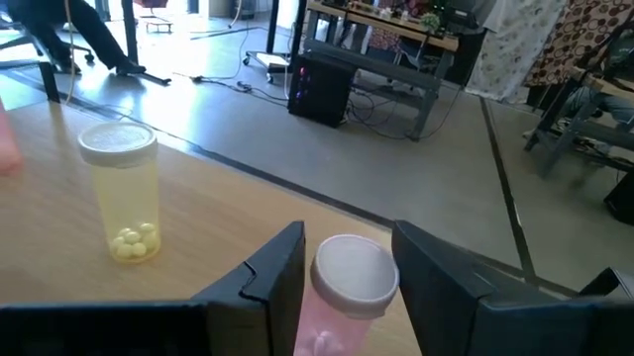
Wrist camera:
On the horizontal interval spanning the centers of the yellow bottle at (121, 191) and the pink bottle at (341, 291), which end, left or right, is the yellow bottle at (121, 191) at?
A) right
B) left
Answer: B
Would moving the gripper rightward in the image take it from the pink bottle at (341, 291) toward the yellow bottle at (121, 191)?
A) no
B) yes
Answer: A
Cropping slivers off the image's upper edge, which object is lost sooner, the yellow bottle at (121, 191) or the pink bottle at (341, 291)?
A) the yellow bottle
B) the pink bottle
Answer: A
